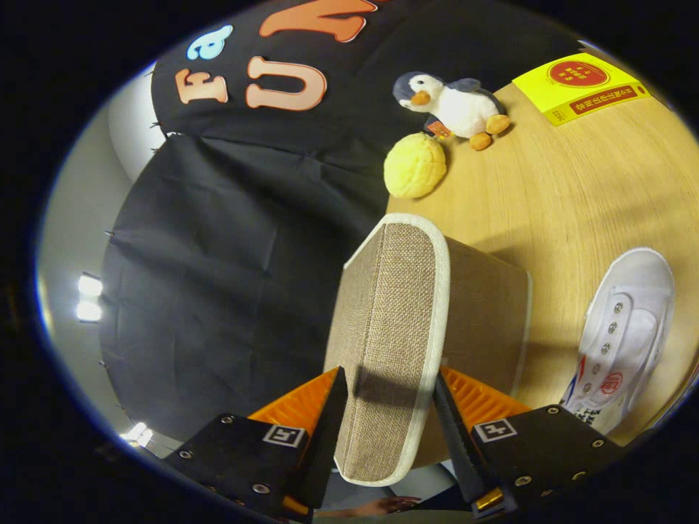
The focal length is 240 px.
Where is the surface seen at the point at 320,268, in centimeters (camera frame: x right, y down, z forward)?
(-12.4, 2.9, 99.1)

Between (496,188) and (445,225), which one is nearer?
(496,188)

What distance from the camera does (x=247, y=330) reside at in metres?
0.86

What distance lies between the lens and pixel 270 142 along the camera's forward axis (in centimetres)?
94.5

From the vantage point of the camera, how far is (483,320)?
0.17m

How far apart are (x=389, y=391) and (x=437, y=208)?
0.43m

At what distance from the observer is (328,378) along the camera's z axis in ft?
0.41

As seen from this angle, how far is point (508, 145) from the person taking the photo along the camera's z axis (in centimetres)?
28.7

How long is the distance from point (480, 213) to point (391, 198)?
395mm

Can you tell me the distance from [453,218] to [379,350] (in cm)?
35.3

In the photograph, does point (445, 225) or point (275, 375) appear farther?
point (275, 375)

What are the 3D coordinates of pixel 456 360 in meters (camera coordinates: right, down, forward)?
(0.080, 0.087, 0.155)

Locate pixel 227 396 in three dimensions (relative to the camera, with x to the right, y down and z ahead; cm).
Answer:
(-54.6, 62.8, 75.8)

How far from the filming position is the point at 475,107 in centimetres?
28.0

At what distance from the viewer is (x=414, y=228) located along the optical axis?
143mm

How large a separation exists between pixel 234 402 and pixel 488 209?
1144 millimetres

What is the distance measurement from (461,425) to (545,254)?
24.9 centimetres

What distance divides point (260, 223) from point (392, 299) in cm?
94.6

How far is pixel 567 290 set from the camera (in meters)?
0.17

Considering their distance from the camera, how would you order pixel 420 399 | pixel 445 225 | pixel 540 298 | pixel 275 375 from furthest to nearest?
pixel 275 375 > pixel 445 225 > pixel 540 298 > pixel 420 399

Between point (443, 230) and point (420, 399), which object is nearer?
point (420, 399)

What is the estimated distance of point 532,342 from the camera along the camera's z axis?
0.19 metres

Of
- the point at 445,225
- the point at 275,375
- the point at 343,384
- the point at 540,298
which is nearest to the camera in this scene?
the point at 343,384
